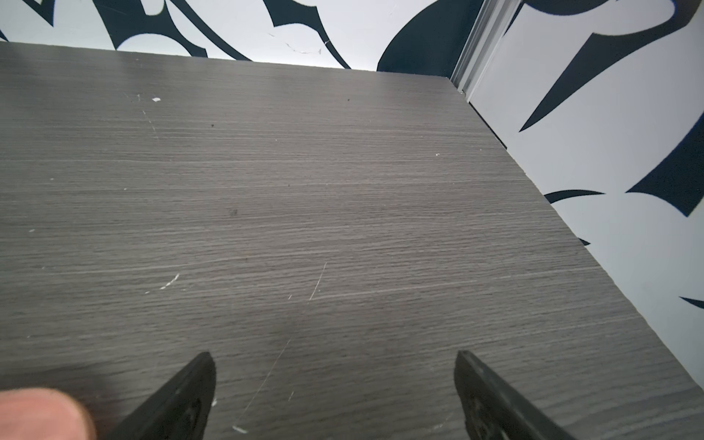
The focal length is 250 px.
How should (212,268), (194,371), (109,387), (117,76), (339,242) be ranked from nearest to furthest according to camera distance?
(194,371) < (109,387) < (212,268) < (339,242) < (117,76)

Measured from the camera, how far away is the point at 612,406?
145 mm

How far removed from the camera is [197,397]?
81mm

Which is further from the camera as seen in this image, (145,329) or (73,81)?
(73,81)

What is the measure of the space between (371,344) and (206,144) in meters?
0.220

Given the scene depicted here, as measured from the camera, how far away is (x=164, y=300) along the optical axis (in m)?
0.148

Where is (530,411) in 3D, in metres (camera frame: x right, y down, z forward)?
(0.048, 0.044, 0.061)

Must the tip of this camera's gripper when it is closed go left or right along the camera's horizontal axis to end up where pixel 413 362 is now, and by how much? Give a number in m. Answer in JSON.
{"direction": "right", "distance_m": 0.046}

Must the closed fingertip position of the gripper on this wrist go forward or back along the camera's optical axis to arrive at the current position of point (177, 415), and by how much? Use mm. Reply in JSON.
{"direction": "back", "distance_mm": 23}

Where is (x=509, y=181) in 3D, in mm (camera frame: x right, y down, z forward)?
(185, -40, 263)

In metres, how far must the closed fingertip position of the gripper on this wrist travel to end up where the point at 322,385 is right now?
0.051

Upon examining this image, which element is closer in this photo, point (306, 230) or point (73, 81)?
point (306, 230)

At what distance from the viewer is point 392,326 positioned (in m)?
0.156

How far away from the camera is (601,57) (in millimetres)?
259

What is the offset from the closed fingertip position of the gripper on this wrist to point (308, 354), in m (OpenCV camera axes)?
(-0.016, 0.021, 0.046)

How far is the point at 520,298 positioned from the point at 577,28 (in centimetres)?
31.0

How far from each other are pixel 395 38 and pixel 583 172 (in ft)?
1.014

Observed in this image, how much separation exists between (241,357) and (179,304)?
0.163ft

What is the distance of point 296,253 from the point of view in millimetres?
178

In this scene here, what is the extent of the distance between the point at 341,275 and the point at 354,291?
0.044 feet

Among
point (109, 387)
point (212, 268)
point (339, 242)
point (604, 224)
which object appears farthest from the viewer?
point (604, 224)

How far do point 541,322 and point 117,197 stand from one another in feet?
1.055

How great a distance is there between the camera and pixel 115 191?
19.0cm

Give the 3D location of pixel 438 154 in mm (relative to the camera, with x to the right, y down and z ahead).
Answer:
(115, -72, 278)

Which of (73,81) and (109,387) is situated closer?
(109,387)

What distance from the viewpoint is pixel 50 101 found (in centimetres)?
24.5

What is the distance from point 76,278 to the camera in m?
0.149
